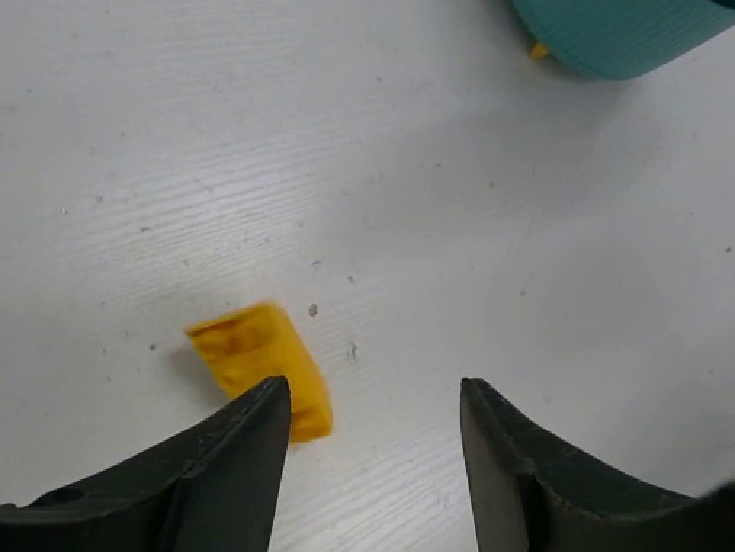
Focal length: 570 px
How distant is the yellow lego seen at <249, 345> from the gripper fingertips?
I estimate 89 mm.

How distant is the teal cup from the gripper fingertips?
I estimate 259 mm.

